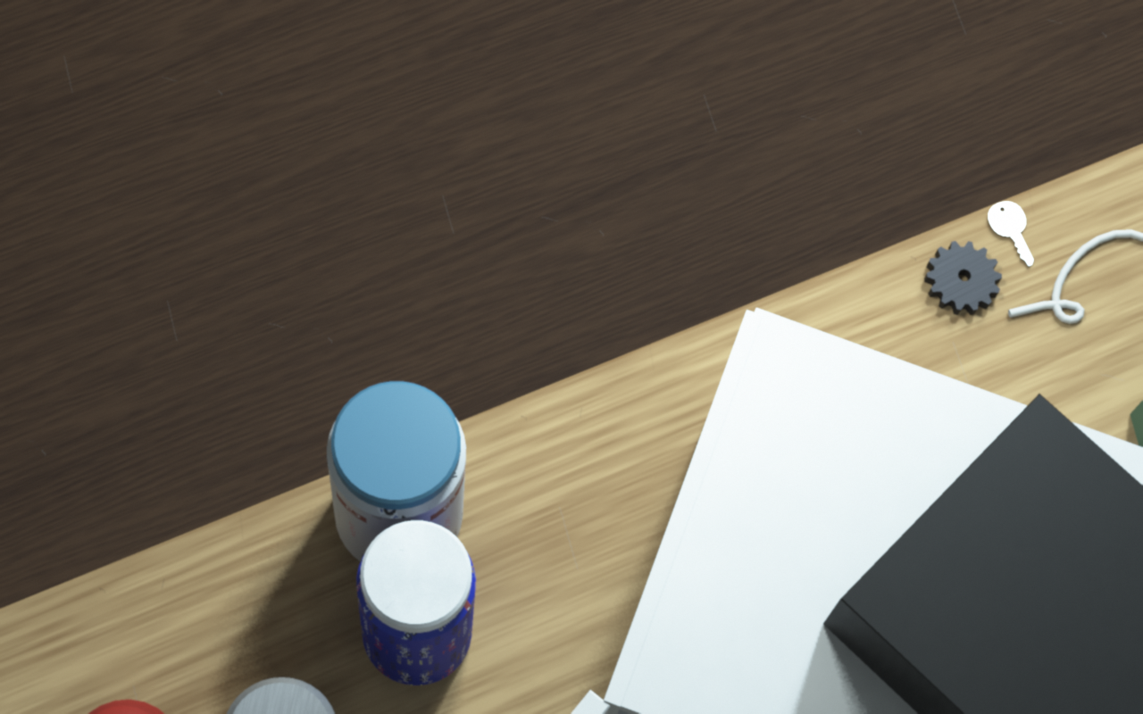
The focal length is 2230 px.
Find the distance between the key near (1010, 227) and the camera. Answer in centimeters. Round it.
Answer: 153 centimetres
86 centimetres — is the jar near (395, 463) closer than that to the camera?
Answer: no
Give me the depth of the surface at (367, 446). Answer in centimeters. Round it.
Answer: 129 centimetres
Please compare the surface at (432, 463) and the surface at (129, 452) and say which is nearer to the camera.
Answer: the surface at (432, 463)
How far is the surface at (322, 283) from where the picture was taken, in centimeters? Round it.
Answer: 236 centimetres
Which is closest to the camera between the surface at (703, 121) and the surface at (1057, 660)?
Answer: the surface at (1057, 660)
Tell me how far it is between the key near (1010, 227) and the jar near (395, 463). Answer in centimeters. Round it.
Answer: 49 centimetres
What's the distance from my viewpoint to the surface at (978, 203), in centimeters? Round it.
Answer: 245 centimetres
